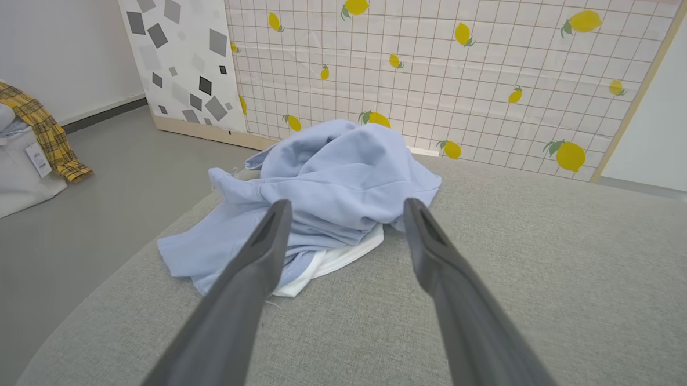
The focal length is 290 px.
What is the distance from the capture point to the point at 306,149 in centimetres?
28.9

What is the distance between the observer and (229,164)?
1.14m

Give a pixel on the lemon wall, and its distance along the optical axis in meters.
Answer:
(458, 76), 0.833 meters

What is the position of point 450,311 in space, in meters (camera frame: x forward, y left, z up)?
(0.069, -0.026, -0.029)

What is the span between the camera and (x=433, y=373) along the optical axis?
0.656ft

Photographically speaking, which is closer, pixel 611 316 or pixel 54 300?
pixel 611 316

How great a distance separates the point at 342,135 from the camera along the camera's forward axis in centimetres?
28.3

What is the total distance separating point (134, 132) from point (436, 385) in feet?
5.85

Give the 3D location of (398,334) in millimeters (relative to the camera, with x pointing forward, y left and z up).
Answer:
(222, -43, -110)

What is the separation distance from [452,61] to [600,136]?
47.1 centimetres

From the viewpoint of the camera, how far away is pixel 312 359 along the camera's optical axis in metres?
0.21

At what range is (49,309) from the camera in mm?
635

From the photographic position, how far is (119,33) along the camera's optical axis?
4.777ft

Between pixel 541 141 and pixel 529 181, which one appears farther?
pixel 541 141

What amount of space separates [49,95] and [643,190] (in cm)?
255.7

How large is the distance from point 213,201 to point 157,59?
113.7cm

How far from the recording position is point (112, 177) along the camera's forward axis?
3.578 ft

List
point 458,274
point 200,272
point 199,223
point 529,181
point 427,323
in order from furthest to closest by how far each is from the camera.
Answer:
point 529,181, point 199,223, point 200,272, point 427,323, point 458,274
